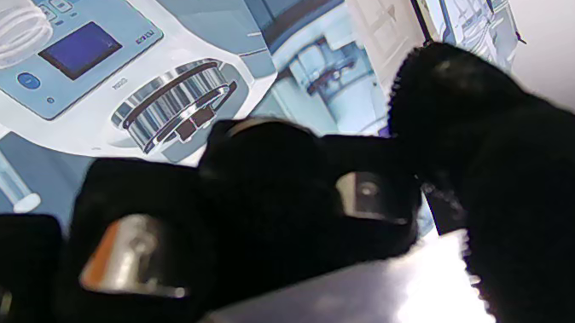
- Find the depth of the spot at (x=80, y=34). Use millimetres.
- 718 mm
- distance camera the spot at (x=543, y=82)
Use millimetres.
- 3900 mm
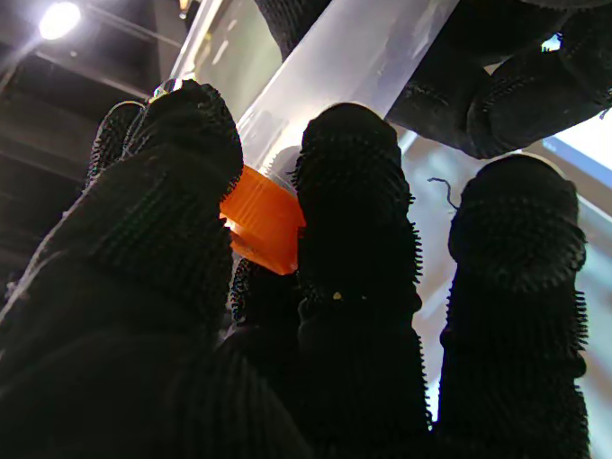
- Find the depth of the orange cap located at (x=264, y=219). Use millimetres.
- 124 mm
- distance camera the spot at (x=48, y=101)
Use millimetres.
- 4556 mm
